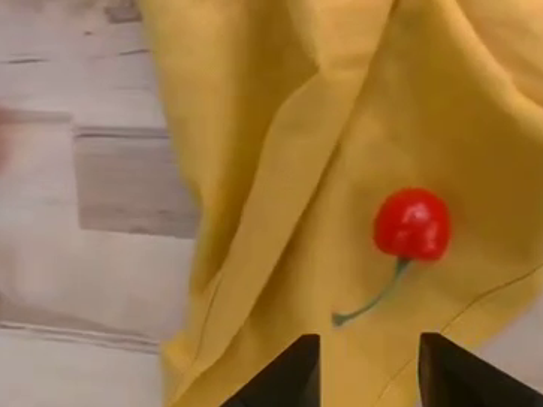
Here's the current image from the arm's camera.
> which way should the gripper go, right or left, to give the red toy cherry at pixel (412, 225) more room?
Left.
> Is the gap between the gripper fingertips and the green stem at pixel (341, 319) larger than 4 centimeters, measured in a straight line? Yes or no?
Yes.
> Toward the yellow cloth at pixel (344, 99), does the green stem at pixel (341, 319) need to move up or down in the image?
Up.
